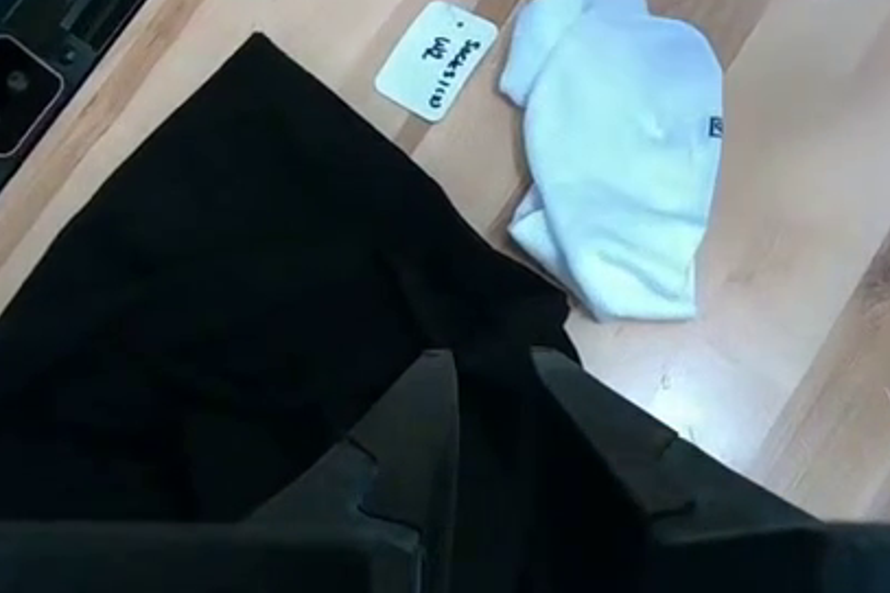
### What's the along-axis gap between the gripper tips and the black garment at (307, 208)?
approx. 16.9 centimetres

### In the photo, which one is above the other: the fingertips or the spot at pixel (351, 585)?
the fingertips

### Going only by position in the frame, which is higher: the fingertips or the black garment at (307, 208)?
the black garment at (307, 208)

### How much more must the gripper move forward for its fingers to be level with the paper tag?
approx. 21.1 centimetres

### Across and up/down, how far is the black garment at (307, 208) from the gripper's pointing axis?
left 5.2 centimetres / down 2.3 centimetres

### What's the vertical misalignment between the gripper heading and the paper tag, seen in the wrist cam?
up 3.2 centimetres

